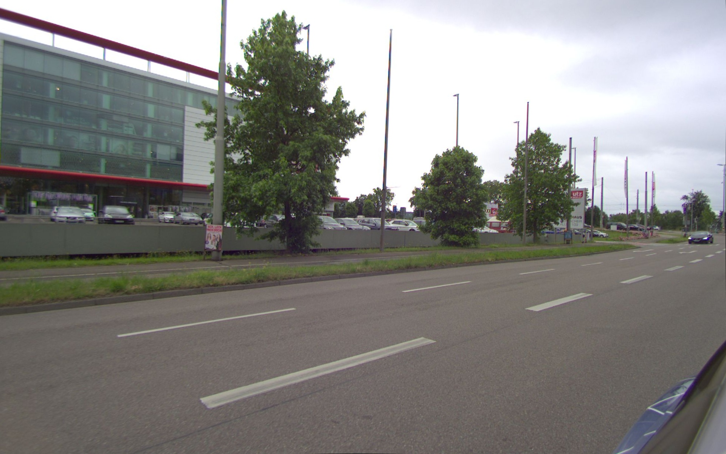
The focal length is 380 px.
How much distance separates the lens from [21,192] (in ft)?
178

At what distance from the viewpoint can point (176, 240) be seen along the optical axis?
61.8ft

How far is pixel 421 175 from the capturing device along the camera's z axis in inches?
1016

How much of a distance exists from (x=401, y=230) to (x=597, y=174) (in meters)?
25.2

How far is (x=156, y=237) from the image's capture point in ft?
59.8

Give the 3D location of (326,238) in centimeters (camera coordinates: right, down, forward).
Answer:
(-212, 105, 2506)

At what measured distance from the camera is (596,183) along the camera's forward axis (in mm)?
40462

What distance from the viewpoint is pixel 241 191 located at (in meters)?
14.3

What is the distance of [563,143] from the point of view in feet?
107

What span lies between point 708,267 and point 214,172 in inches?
789

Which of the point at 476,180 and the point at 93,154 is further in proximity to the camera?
the point at 93,154

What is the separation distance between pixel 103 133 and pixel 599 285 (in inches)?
2808

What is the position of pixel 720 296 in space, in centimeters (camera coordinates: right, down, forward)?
(817, 160, 845)

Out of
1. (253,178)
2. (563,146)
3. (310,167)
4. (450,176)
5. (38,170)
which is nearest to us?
(310,167)

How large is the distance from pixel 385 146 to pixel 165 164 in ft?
195

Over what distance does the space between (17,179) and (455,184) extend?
62.7 m

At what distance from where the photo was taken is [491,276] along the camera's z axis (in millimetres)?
11995

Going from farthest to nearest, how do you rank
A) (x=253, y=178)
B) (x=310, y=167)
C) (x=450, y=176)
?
(x=450, y=176)
(x=253, y=178)
(x=310, y=167)

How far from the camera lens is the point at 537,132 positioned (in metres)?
33.3

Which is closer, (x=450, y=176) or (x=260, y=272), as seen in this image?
(x=260, y=272)

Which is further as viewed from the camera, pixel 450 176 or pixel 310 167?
pixel 450 176

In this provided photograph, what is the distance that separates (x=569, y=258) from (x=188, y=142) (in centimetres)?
6688

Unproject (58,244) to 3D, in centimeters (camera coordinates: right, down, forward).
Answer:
(-1259, 87, 1574)
